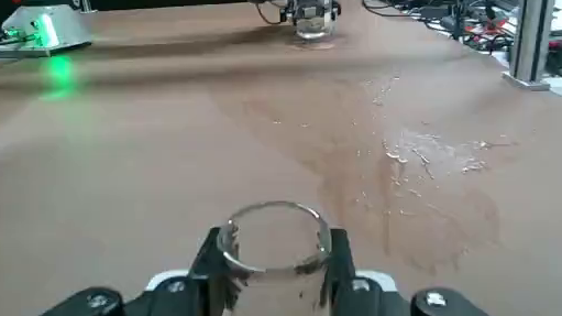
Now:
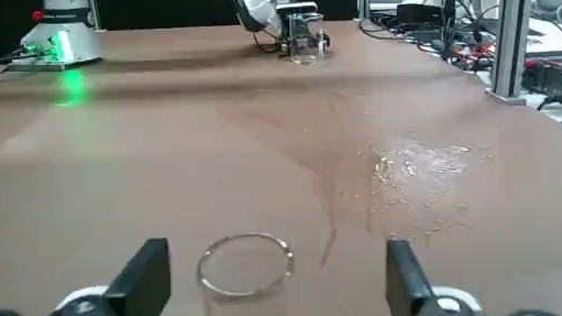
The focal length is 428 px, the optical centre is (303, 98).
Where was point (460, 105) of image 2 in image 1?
[477, 91]
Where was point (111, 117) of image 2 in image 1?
[97, 110]
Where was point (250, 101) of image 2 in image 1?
[248, 90]
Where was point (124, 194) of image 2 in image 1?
[106, 205]
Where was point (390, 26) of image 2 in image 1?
[395, 3]
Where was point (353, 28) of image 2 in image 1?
[356, 4]
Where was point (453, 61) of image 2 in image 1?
[465, 40]
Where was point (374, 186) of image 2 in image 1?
[388, 192]
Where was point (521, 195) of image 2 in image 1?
[558, 202]
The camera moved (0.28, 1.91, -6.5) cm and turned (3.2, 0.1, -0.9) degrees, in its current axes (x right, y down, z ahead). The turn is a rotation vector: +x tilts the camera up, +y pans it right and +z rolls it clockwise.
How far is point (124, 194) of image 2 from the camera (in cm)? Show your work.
Match in image 1: (106, 205)
Lens distortion: small
With the camera's turn undone = (106, 205) rotated by (-3.2, -0.1, 0.9) degrees = (100, 228)
Shift in y = 228 − 194 = 34 px
Pixels from centre = 228 − 98 = 130 px
Depth = (focal length × move down − pixels from centre × move ahead) ÷ shift = (428 × 1.91 − 130 × (-6.5)) ÷ 34 = (817.48 − (-845)) ÷ 34 = 1662.48 ÷ 34 = 48.9 cm
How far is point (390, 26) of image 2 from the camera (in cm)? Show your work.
Match in image 1: (395, 3)
Lens distortion: small
With the camera's turn undone = (395, 3) rotated by (-3.2, -0.1, 0.9) degrees = (395, 29)
Shift in x = 395 − 390 = 5 px, too small to triangulate
Depth by eye ≈ 162.0 cm
